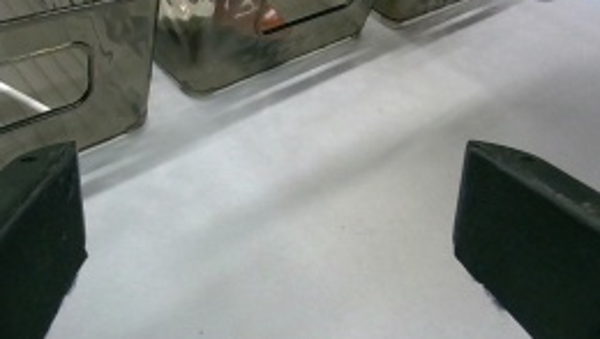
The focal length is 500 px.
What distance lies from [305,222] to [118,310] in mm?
89

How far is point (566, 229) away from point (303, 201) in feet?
0.529

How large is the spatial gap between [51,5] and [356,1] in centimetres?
18.2

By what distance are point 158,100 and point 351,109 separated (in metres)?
0.110

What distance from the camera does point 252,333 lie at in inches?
7.35

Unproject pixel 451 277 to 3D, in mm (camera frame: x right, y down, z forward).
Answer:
(64, 46, 231)

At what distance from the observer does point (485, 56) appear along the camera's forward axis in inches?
14.77

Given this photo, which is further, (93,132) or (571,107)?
(571,107)

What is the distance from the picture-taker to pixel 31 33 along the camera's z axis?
0.505ft

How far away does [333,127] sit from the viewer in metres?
0.276

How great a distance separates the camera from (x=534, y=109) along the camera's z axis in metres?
0.345

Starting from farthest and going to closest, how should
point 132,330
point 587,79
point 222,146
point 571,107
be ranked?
point 587,79 > point 571,107 > point 222,146 > point 132,330

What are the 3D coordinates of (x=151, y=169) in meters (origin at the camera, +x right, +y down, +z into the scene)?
(-0.068, 0.000, 0.222)

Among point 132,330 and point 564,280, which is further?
point 132,330

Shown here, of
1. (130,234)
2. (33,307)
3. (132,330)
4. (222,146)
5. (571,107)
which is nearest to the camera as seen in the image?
(33,307)

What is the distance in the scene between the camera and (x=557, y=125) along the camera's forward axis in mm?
339

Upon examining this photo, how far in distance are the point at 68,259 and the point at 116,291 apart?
0.101m

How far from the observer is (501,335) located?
219 millimetres

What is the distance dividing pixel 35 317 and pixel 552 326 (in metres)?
0.079

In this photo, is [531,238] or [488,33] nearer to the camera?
[531,238]

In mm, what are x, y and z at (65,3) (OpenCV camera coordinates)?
(-127, -90, 251)

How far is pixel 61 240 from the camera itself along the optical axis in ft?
0.272

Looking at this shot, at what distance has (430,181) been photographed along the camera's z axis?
27.0 centimetres
